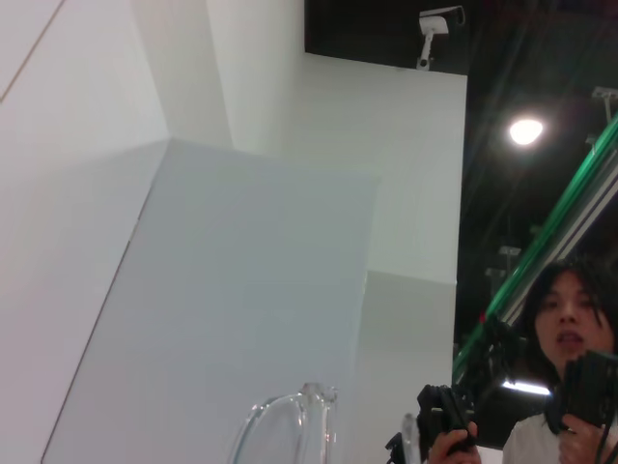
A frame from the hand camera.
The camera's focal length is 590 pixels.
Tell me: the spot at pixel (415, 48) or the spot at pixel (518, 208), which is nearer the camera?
the spot at pixel (415, 48)
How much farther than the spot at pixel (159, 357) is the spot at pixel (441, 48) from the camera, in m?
1.82m
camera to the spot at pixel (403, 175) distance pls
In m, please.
2.34m
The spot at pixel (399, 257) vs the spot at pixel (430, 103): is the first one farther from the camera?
no
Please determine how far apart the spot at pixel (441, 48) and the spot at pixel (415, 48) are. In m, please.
0.11m
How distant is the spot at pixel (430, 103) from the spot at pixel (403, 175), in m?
0.44m
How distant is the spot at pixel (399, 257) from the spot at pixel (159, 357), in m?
1.40m
